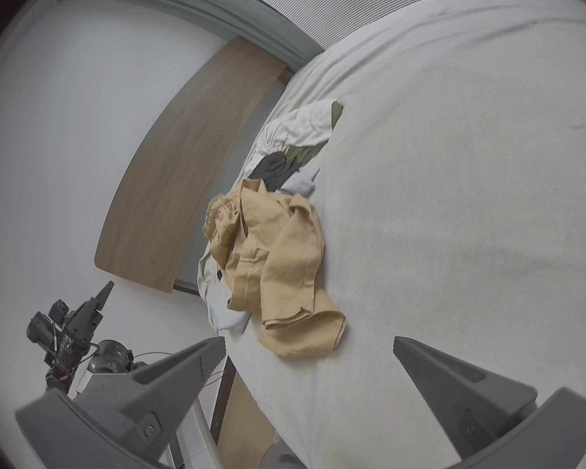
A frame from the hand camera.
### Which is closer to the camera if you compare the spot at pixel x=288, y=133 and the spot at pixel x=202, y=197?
spot at pixel x=288, y=133

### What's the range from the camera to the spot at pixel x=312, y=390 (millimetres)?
174

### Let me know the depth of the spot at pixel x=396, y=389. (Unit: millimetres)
110

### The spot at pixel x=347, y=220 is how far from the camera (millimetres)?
238

